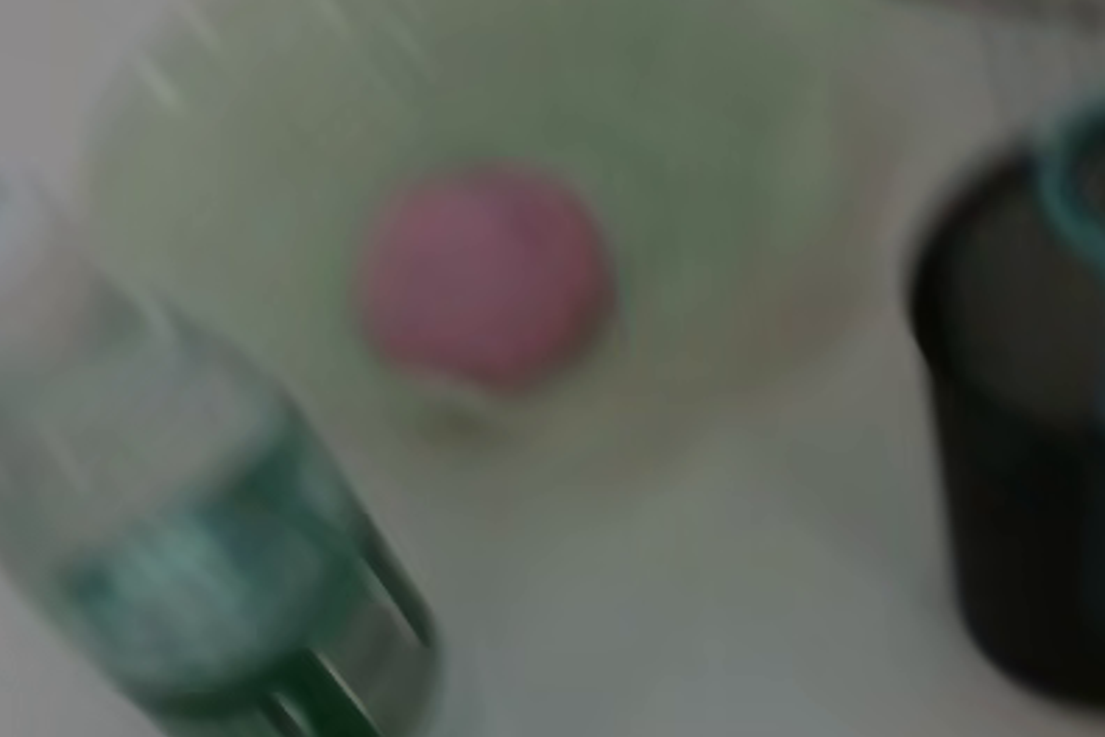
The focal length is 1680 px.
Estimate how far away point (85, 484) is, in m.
0.28
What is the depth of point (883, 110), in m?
0.46
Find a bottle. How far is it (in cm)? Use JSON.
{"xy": [157, 495], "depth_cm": 29.0}
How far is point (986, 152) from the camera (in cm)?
44.4
